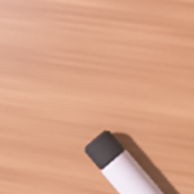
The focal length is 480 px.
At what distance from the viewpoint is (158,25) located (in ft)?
0.520

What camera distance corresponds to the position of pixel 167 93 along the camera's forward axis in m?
0.160

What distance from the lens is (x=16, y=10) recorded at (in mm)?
173

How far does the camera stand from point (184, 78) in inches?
6.21

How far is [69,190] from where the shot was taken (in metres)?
0.173

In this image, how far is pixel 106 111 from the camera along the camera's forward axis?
16.6 cm
